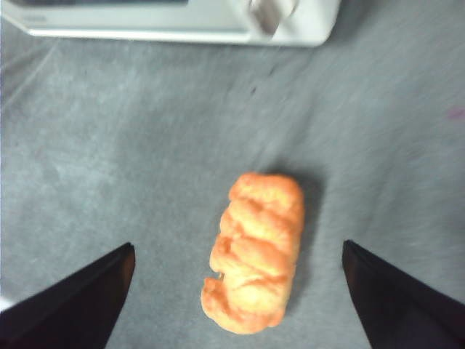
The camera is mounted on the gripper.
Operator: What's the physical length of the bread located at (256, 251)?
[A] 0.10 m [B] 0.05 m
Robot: A
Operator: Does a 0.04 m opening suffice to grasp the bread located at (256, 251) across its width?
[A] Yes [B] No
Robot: B
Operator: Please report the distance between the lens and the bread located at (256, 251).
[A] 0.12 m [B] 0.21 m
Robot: B
